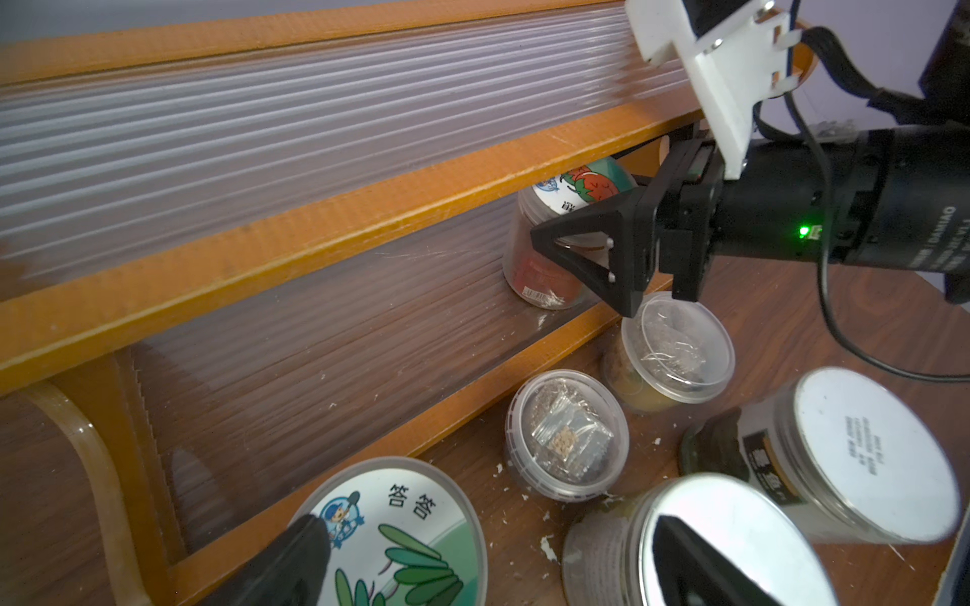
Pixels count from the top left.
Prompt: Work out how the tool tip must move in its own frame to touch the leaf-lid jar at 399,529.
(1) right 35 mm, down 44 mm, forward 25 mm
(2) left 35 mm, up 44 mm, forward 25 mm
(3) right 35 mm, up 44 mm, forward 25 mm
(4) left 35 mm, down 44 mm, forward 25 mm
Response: 4

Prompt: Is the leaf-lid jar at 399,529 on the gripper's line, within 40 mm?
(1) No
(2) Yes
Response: 1

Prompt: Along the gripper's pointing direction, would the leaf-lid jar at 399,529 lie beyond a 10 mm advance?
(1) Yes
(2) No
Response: 1

